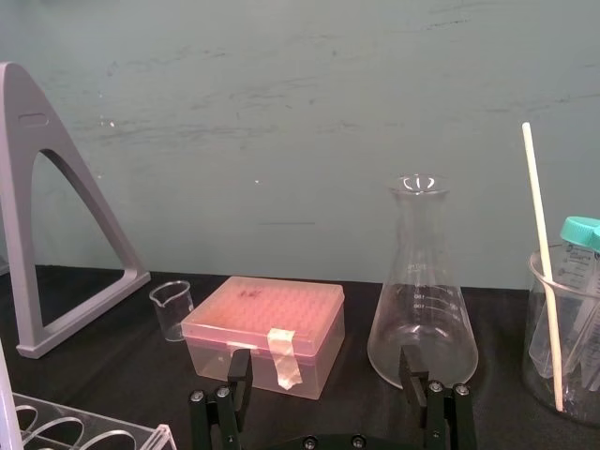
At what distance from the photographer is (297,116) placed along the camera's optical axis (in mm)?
643

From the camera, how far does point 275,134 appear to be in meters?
0.67

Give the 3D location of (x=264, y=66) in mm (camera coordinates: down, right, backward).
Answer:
(-281, -66, -626)

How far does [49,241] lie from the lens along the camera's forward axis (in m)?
0.97

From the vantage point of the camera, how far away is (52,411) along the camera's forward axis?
204 millimetres

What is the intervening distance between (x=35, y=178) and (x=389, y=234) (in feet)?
2.77

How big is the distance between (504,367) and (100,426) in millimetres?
275

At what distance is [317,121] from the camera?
0.64 m

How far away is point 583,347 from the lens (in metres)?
0.23

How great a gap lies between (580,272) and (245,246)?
62.1 centimetres

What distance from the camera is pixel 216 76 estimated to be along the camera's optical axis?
0.66 m

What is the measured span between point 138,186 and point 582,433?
2.704 ft

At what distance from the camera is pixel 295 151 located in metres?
0.67

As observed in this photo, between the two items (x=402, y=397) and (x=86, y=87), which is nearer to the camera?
(x=402, y=397)

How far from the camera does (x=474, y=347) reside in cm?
28.8

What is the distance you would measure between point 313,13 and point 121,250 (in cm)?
45.3

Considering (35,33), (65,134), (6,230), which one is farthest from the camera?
(35,33)

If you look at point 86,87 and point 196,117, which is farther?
point 86,87

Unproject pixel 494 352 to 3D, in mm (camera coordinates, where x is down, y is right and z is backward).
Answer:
(99, 155, -298)

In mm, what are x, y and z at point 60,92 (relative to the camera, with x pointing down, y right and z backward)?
(-296, -518, -779)

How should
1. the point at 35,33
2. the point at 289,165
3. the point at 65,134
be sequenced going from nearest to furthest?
the point at 65,134
the point at 289,165
the point at 35,33

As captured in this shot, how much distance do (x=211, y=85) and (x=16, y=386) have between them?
0.54 m
